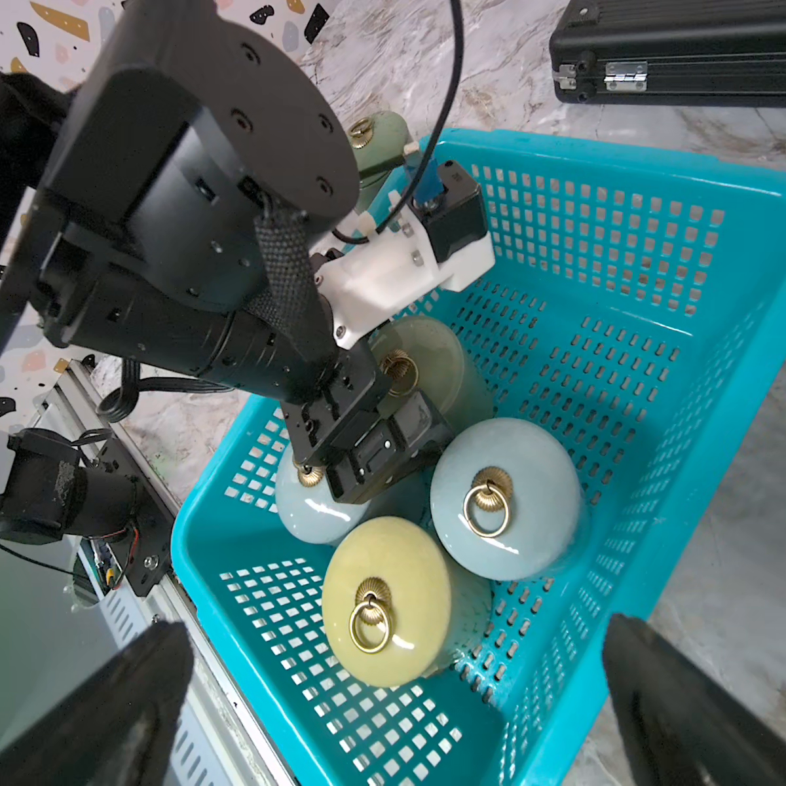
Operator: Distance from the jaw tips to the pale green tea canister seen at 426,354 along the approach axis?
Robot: 20.0 cm more.
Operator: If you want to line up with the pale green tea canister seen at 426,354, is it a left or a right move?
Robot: That's right.
